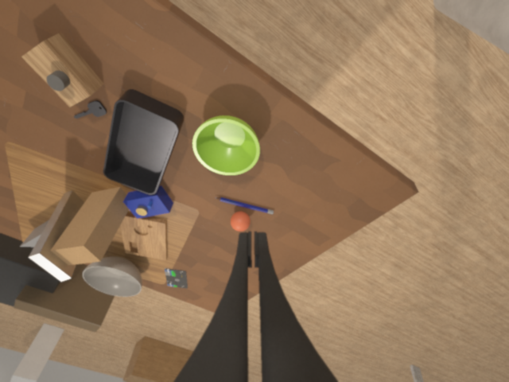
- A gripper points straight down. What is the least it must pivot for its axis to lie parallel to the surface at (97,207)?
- 0 degrees
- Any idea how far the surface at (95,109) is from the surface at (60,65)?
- 8.2 cm
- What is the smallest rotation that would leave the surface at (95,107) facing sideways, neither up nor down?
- 90 degrees
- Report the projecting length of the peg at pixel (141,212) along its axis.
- 0.7 cm
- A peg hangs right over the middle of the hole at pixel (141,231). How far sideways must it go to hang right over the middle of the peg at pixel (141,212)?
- 9.0 cm
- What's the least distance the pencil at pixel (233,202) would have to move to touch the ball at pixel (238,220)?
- 1.1 cm
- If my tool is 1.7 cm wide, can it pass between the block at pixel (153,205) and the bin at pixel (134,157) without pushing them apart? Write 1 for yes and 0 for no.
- 0
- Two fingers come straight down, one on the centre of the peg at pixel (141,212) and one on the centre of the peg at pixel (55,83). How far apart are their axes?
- 24.7 cm
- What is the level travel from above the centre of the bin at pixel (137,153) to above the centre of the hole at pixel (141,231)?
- 22.5 cm
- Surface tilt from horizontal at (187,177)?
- 0 degrees
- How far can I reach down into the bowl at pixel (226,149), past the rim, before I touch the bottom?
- 3.6 cm
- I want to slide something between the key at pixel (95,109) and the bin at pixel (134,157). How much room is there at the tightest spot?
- 1.9 cm
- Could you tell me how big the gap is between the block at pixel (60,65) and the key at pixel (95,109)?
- 1.2 cm
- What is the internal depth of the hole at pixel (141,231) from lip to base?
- 0.5 cm
